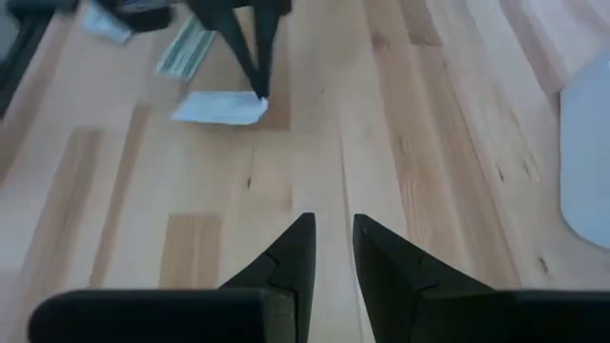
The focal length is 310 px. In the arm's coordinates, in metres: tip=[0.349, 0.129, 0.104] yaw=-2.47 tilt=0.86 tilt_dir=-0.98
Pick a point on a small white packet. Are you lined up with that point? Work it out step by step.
Small white packet: at (219, 108)
Where the gripper would land if it went straight down: (309, 280)
Error right in the picture ≈ -0.076 m
Error up in the picture ≈ 0.137 m
Picture right, in the arm's axes = (cos(yaw), sin(yaw)) = (cos(-2.47), sin(-2.47)) = (-0.783, -0.622)
Picture up, in the arm's axes = (-sin(yaw), cos(yaw)) = (0.622, -0.783)
Move = error right × picture right + error up × picture up = -0.076 × (-0.783, -0.622) + 0.137 × (0.622, -0.783) = (0.145, -0.060) m
New position = tip + move = (0.349, 0.129) + (0.145, -0.060) = (0.494, 0.069) m
Length of the move = √(0.145² + (-0.060)²) = 0.157 m
Lined up (within 0.02 m)? 0.157 ≥ 0.02, so no
